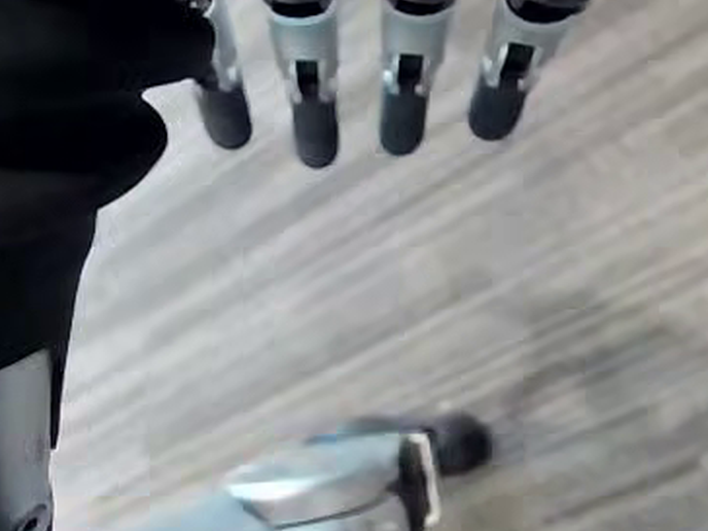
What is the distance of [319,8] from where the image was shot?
0.128 meters

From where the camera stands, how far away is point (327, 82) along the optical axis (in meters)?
0.160

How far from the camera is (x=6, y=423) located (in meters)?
0.116

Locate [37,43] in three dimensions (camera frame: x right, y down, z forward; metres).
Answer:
(-0.027, -0.019, 0.051)

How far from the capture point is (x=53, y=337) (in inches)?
3.54

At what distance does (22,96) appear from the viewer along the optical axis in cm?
5.5

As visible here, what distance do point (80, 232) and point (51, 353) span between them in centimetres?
2.7

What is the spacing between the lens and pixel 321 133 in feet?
0.618

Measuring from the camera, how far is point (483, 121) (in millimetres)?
169

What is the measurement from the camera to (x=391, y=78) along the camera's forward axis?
0.156 meters

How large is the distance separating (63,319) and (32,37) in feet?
0.161

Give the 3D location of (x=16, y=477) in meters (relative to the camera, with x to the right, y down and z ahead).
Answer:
(-0.071, 0.044, 0.129)

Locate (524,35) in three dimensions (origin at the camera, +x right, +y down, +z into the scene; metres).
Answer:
(0.037, -0.050, 0.125)

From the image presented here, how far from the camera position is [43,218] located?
6.6 cm
